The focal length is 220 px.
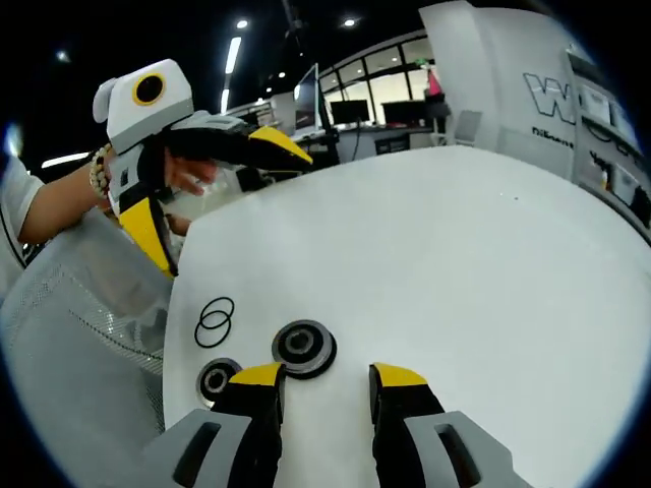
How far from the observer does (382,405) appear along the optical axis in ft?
0.217

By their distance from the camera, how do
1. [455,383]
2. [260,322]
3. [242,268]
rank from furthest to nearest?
[242,268] → [260,322] → [455,383]

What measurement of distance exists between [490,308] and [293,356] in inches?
6.40

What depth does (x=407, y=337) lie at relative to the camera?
0.470ft

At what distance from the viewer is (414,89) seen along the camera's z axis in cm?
203.6

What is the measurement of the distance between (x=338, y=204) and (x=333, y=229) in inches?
3.25

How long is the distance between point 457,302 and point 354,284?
0.314 ft

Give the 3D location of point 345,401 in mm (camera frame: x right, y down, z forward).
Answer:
(11, 91, 114)

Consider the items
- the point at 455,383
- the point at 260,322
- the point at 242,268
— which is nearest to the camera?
the point at 455,383

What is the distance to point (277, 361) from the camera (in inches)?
4.99

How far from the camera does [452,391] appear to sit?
0.101 metres

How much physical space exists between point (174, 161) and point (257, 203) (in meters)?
0.308

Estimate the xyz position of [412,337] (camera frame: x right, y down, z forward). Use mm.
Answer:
(62, 59, 143)

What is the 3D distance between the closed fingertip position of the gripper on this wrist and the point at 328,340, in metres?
0.012

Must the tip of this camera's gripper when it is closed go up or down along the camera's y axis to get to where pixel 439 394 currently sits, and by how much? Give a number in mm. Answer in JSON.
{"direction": "down", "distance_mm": 26}

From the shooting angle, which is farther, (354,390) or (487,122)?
(487,122)

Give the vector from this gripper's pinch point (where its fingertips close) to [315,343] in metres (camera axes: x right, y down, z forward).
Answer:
(-0.012, -0.006, 0.007)

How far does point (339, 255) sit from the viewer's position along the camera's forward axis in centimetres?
23.8

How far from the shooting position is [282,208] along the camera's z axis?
0.385 meters

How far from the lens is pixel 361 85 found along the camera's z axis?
2585 millimetres

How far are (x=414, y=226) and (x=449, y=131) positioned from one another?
2041mm

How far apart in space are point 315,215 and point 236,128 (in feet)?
0.701

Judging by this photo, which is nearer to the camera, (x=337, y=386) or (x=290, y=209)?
(x=337, y=386)

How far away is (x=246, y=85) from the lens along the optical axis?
9.309ft

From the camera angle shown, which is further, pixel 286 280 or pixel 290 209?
pixel 290 209

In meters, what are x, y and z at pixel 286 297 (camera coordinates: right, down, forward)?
(-0.040, 0.038, 0.200)

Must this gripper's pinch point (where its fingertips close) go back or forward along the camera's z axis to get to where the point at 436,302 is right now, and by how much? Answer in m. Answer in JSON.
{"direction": "forward", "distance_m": 0.036}
